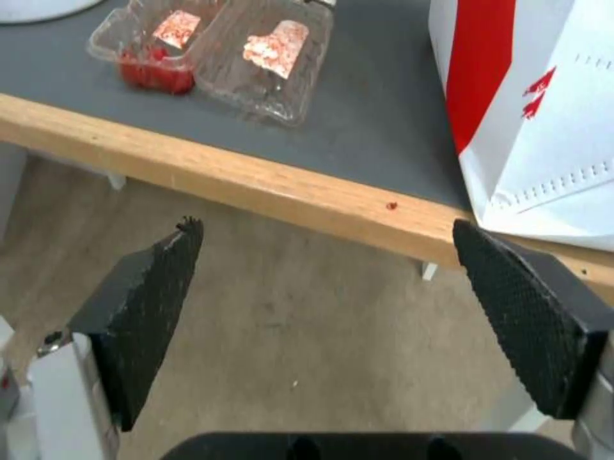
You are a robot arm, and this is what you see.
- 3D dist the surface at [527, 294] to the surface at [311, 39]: 35.1 cm.
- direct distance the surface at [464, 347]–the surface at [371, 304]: 32.8 cm.
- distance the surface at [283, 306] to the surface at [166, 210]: 58.7 cm.
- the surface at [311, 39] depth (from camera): 37.8 cm.
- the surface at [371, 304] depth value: 110.5 cm.
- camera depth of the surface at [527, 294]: 8.6 cm.
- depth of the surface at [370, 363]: 100.1 cm.
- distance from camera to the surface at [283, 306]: 107.5 cm.
